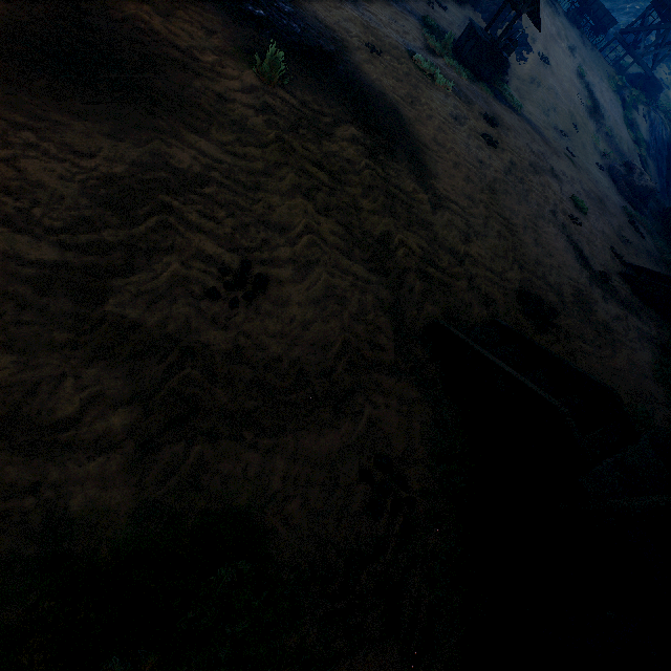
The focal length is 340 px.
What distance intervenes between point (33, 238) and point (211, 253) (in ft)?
3.77

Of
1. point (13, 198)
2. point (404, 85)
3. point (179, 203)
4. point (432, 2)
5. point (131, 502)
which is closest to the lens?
point (131, 502)

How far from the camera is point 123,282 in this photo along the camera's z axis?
2.40 meters

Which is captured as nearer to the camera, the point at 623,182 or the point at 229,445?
the point at 229,445

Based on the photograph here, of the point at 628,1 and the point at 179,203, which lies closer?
the point at 179,203

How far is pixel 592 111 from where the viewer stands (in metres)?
18.6

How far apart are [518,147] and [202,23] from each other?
28.9 ft

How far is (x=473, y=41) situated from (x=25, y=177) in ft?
44.5

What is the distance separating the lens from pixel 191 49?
4.05m

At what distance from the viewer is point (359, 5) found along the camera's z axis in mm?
8203

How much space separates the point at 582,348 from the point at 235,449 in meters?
5.63

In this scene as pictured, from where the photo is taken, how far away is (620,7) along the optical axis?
110ft

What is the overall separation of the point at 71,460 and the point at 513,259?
6.55 metres

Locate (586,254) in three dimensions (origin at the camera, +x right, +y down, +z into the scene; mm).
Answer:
(6227, -2015, 8320)

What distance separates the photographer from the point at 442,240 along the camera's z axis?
5035 millimetres

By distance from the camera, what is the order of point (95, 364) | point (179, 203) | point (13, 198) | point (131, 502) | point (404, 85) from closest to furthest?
point (131, 502) < point (95, 364) < point (13, 198) < point (179, 203) < point (404, 85)

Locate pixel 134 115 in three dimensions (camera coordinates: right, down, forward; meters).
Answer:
(-1.88, -2.05, 3.14)

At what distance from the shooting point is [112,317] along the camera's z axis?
2246 millimetres

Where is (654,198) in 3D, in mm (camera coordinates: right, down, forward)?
(19804, -8488, 20812)

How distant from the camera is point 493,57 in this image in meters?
10.9

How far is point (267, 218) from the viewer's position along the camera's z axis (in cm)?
343

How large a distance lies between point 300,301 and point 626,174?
20.8 metres
